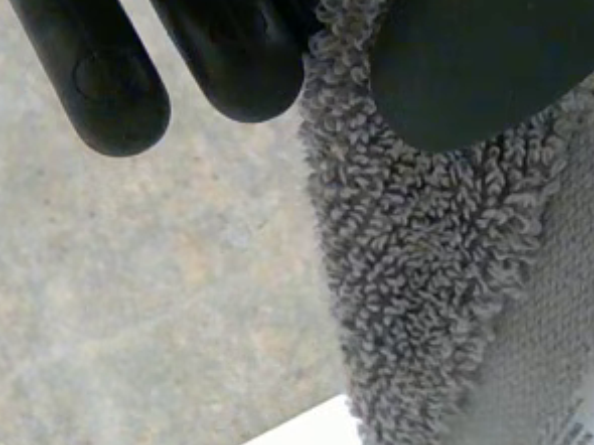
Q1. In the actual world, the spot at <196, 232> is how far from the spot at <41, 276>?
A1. About 125 millimetres

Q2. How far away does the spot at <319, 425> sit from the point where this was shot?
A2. About 615 millimetres

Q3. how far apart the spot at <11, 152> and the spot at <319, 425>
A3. About 319 millimetres

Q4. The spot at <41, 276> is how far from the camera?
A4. About 641 millimetres

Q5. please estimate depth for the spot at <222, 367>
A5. About 651 millimetres

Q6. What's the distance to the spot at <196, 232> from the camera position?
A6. About 642 millimetres

